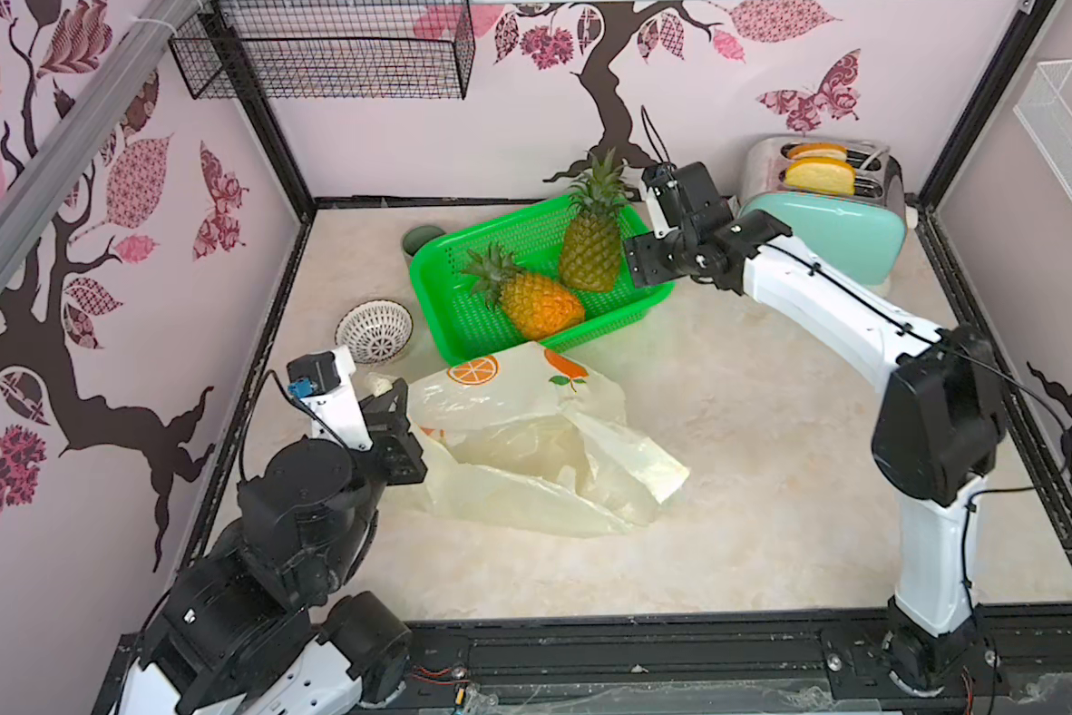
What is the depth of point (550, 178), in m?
1.25
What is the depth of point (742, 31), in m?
1.03
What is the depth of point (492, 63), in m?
1.07
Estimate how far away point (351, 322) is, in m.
1.01
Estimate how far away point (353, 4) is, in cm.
93.6
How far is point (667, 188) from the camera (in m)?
0.73
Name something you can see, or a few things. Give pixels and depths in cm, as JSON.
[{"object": "black wire basket", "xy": [278, 48], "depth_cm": 122.6}, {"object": "bread slice in toaster", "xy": [834, 178], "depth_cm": 98.8}, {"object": "green ceramic cup", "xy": [414, 236], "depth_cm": 108.9}]
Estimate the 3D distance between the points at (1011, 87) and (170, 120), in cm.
122.9
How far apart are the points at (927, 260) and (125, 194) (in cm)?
120.3
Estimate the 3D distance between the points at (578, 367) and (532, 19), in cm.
54.8
